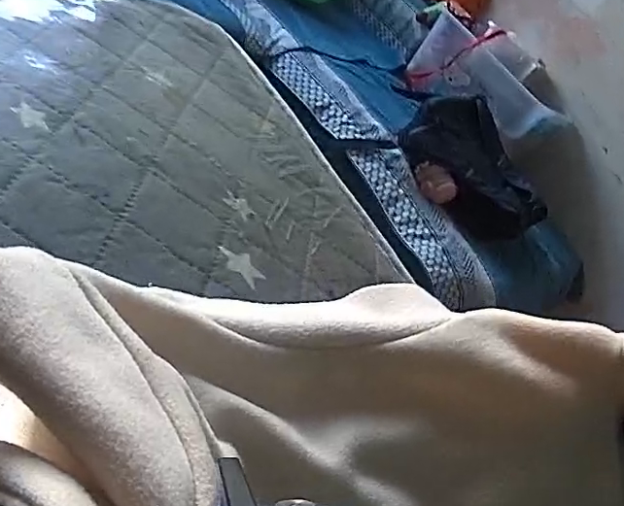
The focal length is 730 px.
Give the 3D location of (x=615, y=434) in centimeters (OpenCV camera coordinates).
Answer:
(10.6, 5.9, 22.8)

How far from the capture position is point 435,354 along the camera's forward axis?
21.4 centimetres

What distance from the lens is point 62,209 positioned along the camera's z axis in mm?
346

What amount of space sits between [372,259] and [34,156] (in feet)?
0.82

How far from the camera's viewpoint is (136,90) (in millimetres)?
470

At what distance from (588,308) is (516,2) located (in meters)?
0.95

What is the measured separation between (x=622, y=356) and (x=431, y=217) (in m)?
1.31

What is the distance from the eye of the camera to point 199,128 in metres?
0.49

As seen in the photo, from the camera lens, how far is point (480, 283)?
1494 mm

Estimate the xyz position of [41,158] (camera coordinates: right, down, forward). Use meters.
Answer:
(-0.141, -0.051, 0.362)

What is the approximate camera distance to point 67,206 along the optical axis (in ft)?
1.15

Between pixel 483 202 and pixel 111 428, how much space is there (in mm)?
1554

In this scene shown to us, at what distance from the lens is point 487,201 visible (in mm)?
1596

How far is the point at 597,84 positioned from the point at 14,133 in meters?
1.96

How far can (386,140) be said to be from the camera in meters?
1.62

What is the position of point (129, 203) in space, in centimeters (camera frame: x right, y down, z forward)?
(-9.8, -2.7, 38.3)

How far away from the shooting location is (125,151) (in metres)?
0.41
